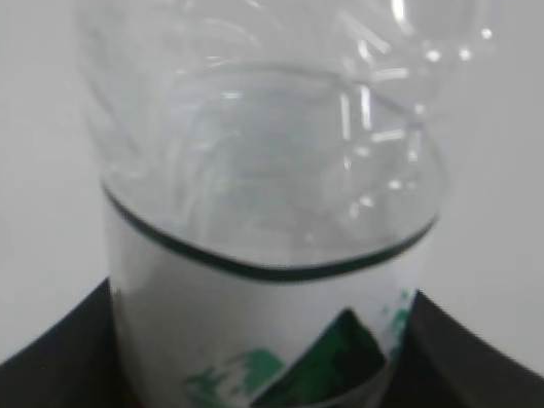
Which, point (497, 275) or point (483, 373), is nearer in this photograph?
point (483, 373)

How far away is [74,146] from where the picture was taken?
1.599 feet

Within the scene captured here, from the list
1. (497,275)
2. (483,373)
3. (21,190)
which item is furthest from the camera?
(21,190)

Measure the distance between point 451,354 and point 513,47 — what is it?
0.433m

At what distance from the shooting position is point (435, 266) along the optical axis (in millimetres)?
407

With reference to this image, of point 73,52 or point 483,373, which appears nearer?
point 483,373

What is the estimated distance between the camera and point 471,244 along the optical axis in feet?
1.345

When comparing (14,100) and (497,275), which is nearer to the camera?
(497,275)

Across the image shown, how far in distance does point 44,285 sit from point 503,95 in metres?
0.431

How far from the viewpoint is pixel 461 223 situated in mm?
415

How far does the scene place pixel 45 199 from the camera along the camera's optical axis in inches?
18.70

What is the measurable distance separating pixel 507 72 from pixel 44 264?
0.441 metres

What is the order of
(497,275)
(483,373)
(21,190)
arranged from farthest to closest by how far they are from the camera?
1. (21,190)
2. (497,275)
3. (483,373)

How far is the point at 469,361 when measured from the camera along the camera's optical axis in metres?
0.078

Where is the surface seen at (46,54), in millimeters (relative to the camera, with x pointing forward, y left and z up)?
(521, 239, 158)

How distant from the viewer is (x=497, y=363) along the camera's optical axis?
78 mm

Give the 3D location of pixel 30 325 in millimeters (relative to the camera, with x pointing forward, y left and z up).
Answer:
(443, 210, -105)

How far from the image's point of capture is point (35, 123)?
1.639ft

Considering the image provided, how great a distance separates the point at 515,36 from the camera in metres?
0.442

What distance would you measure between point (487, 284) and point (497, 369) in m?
0.355

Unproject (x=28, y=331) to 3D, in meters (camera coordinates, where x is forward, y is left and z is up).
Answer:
(0.442, 0.211, -0.110)

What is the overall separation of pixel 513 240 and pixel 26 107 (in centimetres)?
46.9

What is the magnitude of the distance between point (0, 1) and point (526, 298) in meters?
0.600
